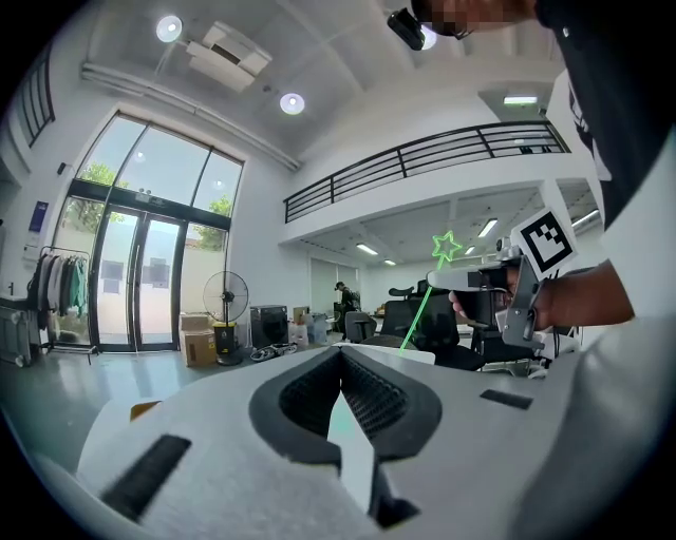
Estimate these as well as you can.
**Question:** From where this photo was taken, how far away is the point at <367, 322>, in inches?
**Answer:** 76.6 in

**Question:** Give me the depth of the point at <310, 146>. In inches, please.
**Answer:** 165.2 in

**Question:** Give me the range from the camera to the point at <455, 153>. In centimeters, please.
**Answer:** 213.3 cm

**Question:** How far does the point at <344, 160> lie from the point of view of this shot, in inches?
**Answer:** 137.7 in

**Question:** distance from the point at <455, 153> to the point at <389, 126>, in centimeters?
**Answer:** 172.6 cm

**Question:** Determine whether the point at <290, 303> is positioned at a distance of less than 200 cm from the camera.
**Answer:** No

